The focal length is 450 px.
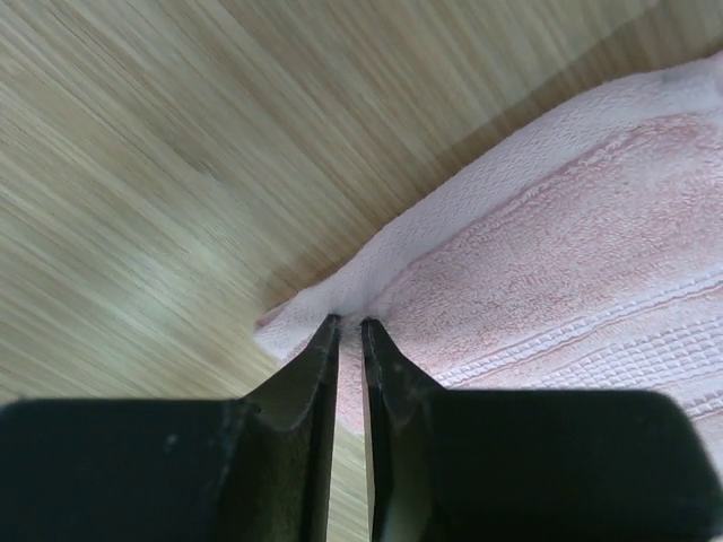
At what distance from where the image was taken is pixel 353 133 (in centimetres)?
11.6

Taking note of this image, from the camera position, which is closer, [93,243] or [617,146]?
[617,146]

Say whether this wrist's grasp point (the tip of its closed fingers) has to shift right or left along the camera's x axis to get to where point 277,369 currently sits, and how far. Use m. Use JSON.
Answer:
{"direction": "left", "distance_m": 0.032}

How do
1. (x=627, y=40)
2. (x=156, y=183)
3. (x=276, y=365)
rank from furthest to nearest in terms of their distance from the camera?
(x=276, y=365) → (x=156, y=183) → (x=627, y=40)

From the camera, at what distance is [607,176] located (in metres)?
0.118

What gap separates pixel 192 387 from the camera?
0.199 meters

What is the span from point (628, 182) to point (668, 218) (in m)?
0.019

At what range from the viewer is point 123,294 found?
16.4 centimetres

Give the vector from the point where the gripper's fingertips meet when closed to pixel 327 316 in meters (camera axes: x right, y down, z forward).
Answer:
(-0.009, -0.003, 0.003)

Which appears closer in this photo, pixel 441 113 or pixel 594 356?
pixel 441 113

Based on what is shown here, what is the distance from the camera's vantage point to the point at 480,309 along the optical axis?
0.152m

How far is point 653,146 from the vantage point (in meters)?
0.111

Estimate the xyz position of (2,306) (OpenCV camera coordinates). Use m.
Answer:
(-0.144, 0.013, 0.176)

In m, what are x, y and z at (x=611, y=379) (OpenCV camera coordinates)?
(0.097, 0.041, 0.171)

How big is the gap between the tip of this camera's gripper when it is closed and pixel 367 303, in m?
0.010

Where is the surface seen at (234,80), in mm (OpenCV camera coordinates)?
(-32, -48, 110)

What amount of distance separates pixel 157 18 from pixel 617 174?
0.399ft

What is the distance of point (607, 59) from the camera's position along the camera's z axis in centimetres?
9.9

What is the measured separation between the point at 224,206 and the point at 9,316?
4.67 inches

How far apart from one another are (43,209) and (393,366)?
0.125 metres

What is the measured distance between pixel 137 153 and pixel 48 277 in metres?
0.073

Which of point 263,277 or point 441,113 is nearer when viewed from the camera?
point 441,113

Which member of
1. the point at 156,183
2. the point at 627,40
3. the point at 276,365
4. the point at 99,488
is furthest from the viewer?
the point at 276,365

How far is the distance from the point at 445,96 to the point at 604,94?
0.123 feet

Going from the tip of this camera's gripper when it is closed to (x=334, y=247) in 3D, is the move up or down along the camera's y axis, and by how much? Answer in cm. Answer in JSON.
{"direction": "up", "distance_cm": 2.6}

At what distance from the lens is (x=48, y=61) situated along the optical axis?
0.367ft

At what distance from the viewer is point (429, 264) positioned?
0.142 m
